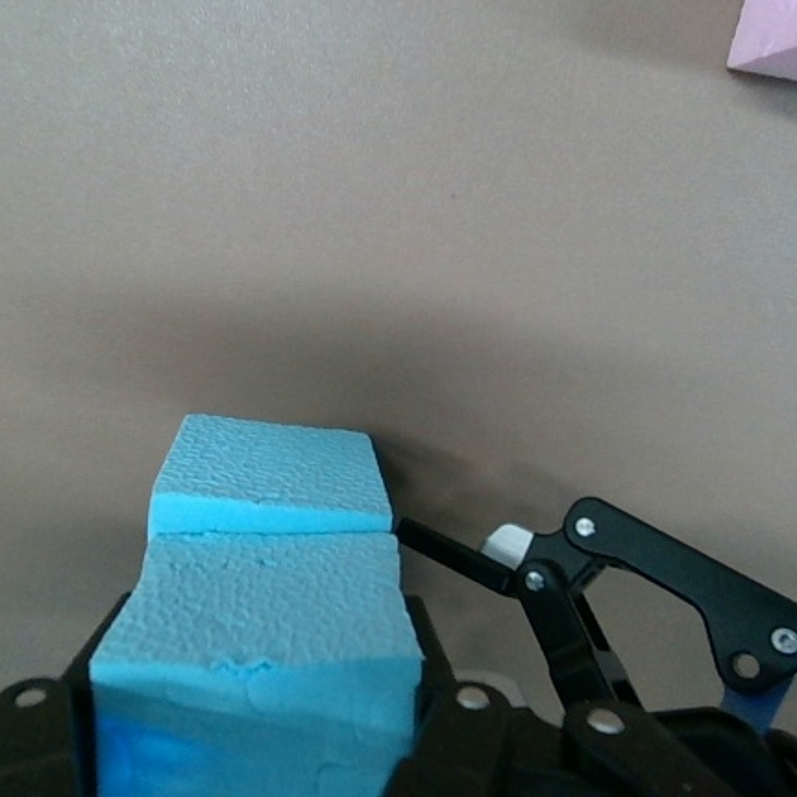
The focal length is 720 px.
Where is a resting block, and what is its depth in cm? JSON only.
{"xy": [233, 474], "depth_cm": 18.5}
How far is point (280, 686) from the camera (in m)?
0.11
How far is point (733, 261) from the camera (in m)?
0.22
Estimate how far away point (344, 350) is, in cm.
22.5
